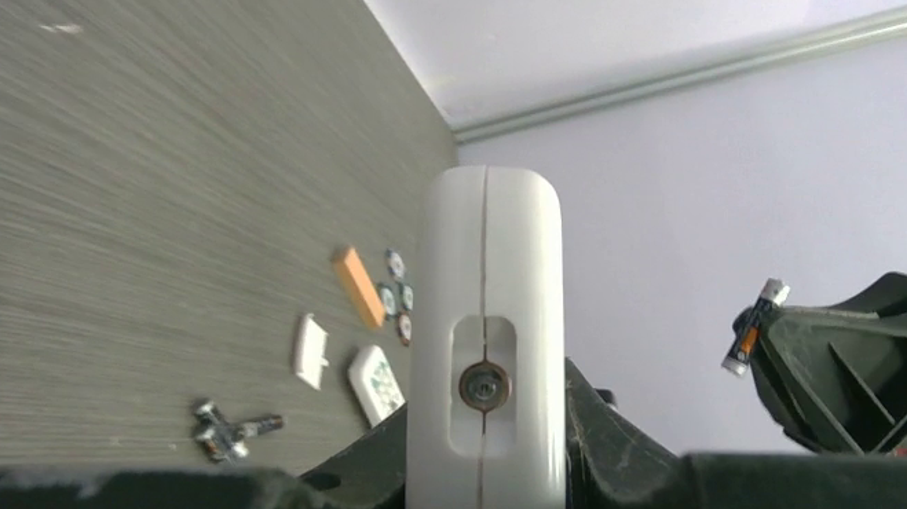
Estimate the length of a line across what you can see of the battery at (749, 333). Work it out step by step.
Physical span ≈ 4.3 cm
Endpoints: (729, 371), (778, 280)
Span in the image = √((778 - 729)² + (371 - 280)²) = 103 px
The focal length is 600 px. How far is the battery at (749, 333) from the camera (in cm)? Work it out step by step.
Depth = focal length × physical span / span in the image = 600 × 4.3 / 103 = 25.0 cm
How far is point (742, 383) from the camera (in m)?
0.844
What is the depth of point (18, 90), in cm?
26.1
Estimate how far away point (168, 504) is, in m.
0.033
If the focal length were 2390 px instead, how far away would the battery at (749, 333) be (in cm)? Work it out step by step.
Depth = focal length × physical span / span in the image = 2390 × 4.3 / 103 = 99.8 cm
